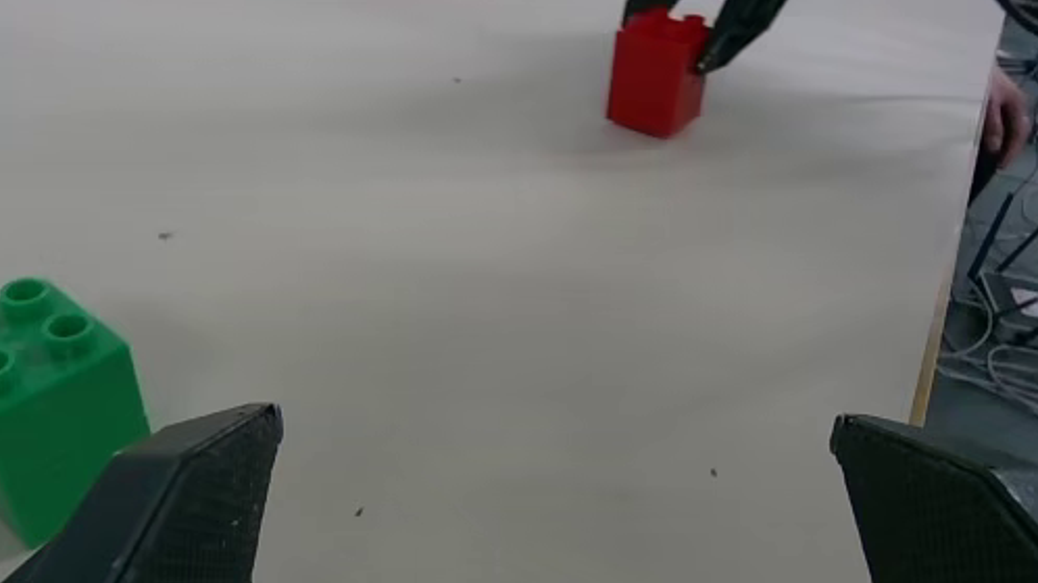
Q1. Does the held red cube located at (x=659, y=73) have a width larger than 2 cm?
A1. Yep

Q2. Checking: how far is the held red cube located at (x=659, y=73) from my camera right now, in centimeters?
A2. 33.3 cm

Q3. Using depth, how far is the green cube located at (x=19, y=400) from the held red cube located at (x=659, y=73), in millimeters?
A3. 272 mm

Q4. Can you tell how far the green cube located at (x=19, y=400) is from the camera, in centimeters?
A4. 15.0 cm

